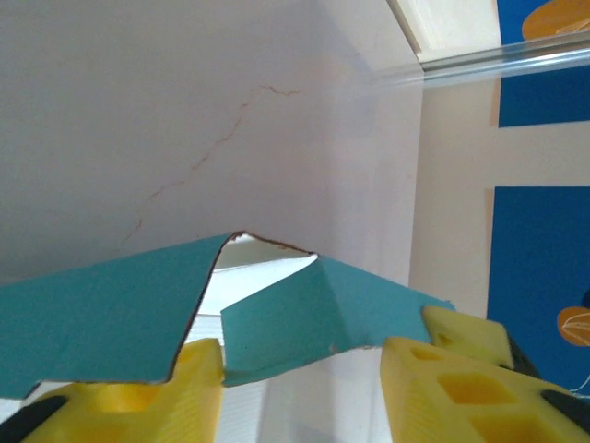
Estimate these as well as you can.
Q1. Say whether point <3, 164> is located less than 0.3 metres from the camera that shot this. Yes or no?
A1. yes

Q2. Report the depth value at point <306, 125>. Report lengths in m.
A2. about 0.343 metres

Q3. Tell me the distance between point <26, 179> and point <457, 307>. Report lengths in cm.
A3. about 68.7 centimetres

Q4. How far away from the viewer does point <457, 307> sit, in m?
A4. about 0.670 metres

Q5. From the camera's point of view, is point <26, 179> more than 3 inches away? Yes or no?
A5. yes

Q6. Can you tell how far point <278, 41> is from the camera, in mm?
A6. about 300 millimetres

